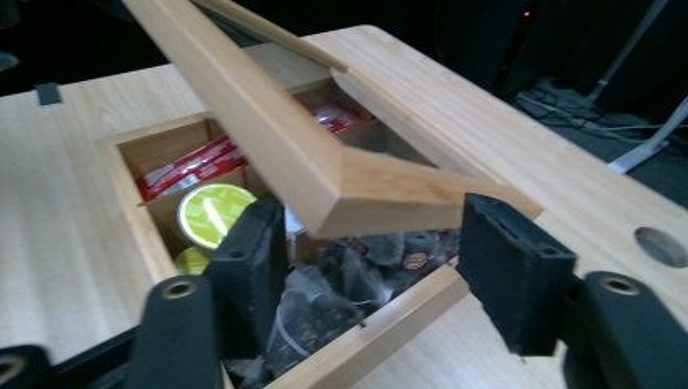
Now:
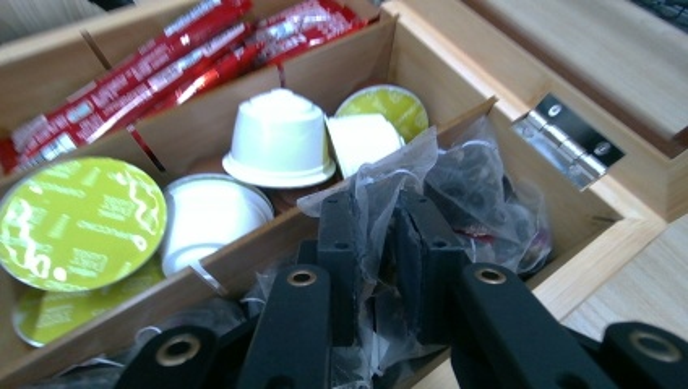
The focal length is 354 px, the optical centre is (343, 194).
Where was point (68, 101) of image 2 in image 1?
[188, 156]
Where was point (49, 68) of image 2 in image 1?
[180, 137]
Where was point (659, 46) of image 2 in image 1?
[546, 140]
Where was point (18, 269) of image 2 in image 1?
[194, 236]
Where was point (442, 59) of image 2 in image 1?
[413, 139]
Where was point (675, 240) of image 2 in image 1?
hidden
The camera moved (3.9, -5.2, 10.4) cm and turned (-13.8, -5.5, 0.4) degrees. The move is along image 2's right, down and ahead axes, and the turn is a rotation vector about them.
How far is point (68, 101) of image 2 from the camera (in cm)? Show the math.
In image 1: (188, 156)
Lens distortion: small
Without the rotation = (188, 156) rotated by (13.8, 5.5, -0.4) degrees = (219, 70)
Disparity in x = 219 − 68 = 151 px
Pixels from centre = 219 − 343 = -124 px
Depth = (focal length × move right − pixels from centre × move ahead) ÷ disparity = (354 × 3.9 − (-124) × 10.4) ÷ 151 = (1380.6 − (-1289.6)) ÷ 151 = 2670.2 ÷ 151 = 17.7 cm
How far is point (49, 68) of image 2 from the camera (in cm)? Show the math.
In image 1: (180, 137)
Lens distortion: small
Without the rotation = (180, 137) rotated by (13.8, 5.5, -0.4) degrees = (209, 49)
Disparity in x = 209 − 49 = 160 px
Pixels from centre = 209 − 343 = -134 px
Depth = (focal length × move right − pixels from centre × move ahead) ÷ disparity = (354 × 3.9 − (-134) × 10.4) ÷ 160 = (1380.6 − (-1393.6)) ÷ 160 = 2774.2 ÷ 160 = 17.3 cm
